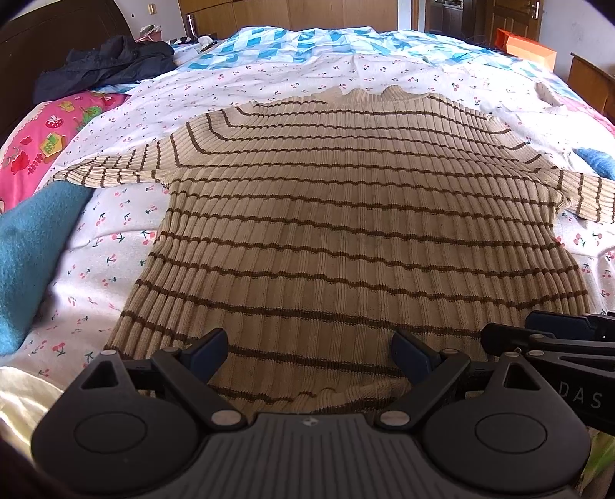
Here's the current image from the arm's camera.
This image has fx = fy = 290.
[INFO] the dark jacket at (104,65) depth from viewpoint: 48.3 centimetres
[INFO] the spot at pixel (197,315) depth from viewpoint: 17.2 centimetres
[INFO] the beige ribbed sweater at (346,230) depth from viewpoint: 21.4 centimetres
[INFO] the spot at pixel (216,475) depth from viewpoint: 4.1 centimetres
